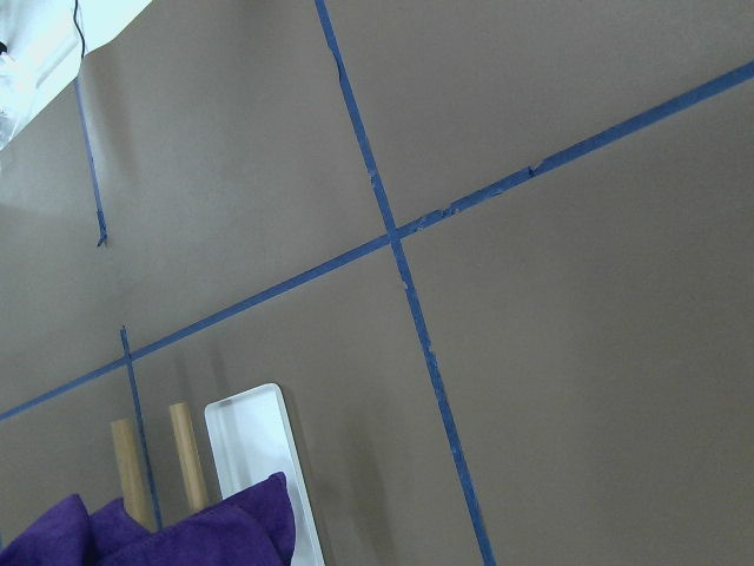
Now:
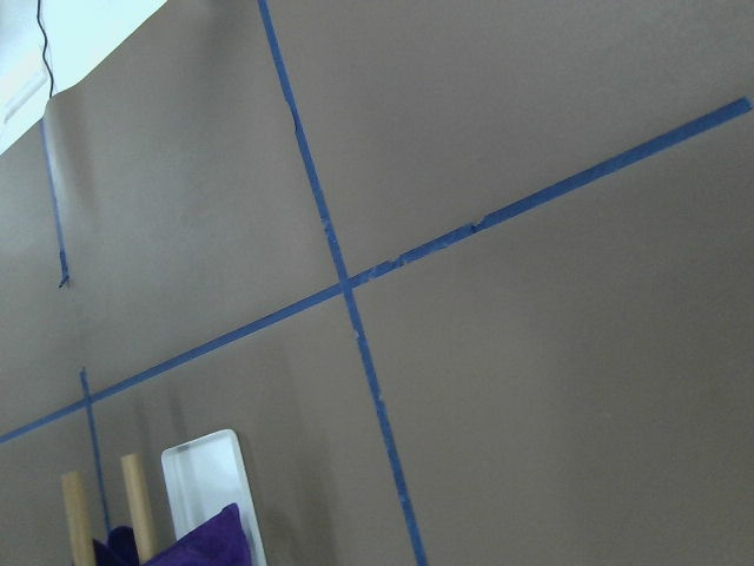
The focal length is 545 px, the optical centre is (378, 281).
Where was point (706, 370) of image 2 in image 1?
out of view
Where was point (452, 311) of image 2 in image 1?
[508, 259]
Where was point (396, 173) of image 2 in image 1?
[447, 119]
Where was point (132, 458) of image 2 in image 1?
[180, 406]
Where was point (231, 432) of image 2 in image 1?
[275, 386]
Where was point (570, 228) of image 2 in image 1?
[637, 168]
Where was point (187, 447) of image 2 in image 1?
[231, 402]
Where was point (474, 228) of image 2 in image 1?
[531, 172]
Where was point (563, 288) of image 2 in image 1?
[628, 232]
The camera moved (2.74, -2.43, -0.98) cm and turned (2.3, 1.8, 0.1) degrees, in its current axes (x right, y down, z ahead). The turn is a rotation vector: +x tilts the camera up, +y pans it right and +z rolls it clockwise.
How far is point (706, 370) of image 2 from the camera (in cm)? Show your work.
In image 1: out of view, so can't triangulate
Estimated depth ≈ 34.8 cm
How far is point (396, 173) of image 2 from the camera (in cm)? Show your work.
In image 1: (447, 119)
Lens distortion: small
Without the rotation = (447, 119) rotated by (-2.3, -1.8, -0.1) degrees = (429, 143)
Shift in x = 429 - 396 = 33 px
Pixels from centre = 429 - 378 = 51 px
Depth = (focal length * move right - pixels from centre * move ahead) / shift = (545 * 2.74 - 51 * (-0.98)) / 33 = (1493.3 - (-49.98)) / 33 = 1543.28 / 33 = 46.8 cm
